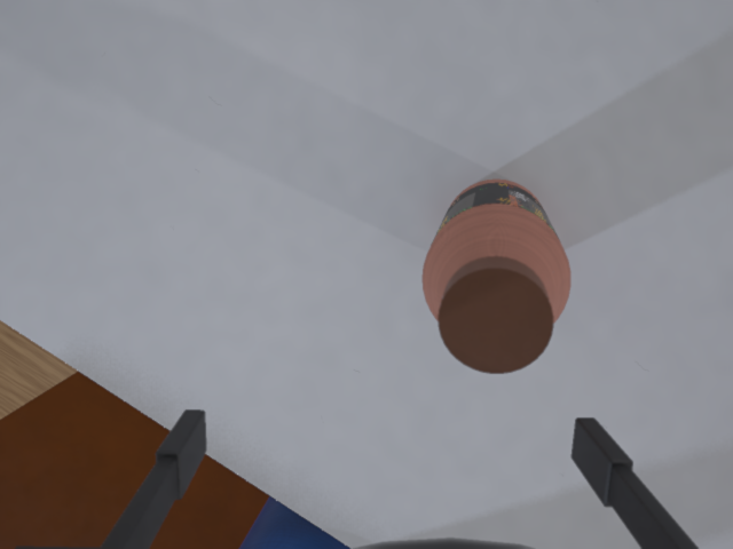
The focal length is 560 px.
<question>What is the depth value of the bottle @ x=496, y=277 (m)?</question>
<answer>approximately 0.145 m</answer>
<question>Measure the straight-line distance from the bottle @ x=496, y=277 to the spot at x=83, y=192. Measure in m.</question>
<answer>approximately 0.255 m</answer>
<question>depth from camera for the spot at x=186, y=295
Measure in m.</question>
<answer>approximately 0.312 m</answer>
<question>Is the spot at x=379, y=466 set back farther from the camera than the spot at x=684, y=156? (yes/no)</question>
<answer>yes</answer>
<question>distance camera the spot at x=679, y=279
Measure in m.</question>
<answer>approximately 0.254 m</answer>
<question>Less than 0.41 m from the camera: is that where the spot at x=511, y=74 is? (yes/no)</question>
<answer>yes</answer>
